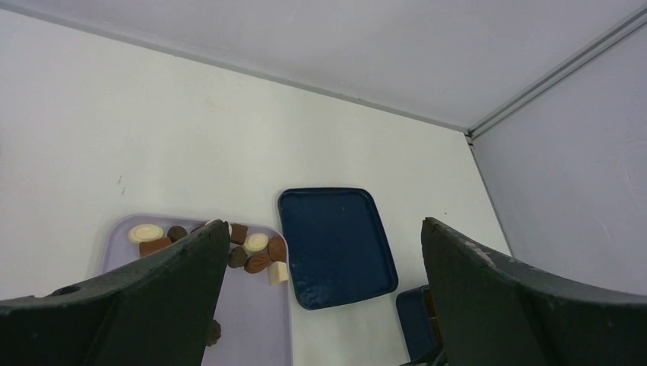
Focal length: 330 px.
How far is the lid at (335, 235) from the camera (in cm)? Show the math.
Actual size ≈ 18.9 cm
Edges: (326, 188), (349, 303)
Apparent size = √((349 - 326)² + (303 - 188)²) = 117 px
Distance from the camera = focal length · actual size / apparent size = 330 · 18.9 / 117 = 53.3 cm
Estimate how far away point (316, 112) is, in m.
0.646
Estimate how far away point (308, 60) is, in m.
0.635
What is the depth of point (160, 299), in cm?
8.7
